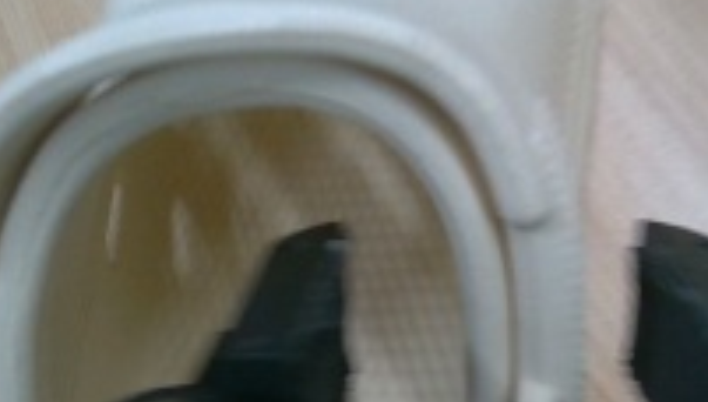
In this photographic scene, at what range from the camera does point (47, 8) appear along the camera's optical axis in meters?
0.24

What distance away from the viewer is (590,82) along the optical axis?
0.590 ft

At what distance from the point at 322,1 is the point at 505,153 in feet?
0.08

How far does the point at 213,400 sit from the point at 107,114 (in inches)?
1.49

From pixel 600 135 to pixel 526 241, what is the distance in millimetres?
110

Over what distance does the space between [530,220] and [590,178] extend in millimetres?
106

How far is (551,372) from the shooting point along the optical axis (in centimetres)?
8.3

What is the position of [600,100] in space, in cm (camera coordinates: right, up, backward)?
(6.0, 2.4, -18.2)

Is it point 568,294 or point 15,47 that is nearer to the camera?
point 568,294

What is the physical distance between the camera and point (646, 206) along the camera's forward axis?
170 mm

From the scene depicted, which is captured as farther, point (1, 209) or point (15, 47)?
point (15, 47)

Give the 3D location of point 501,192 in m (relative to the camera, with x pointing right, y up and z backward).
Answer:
(0.015, 0.001, -0.078)

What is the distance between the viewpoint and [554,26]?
0.13m

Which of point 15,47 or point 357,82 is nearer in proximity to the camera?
point 357,82

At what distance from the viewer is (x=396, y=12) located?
0.266 ft

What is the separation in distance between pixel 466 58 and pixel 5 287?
0.224ft

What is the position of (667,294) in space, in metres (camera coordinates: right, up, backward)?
(0.035, -0.010, -0.083)

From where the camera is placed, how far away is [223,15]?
78mm

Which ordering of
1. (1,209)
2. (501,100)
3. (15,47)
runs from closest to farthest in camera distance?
(501,100)
(1,209)
(15,47)

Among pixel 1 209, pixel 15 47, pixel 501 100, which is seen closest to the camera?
pixel 501 100

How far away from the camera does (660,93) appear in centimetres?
17.8

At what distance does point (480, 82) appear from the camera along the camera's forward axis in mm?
76
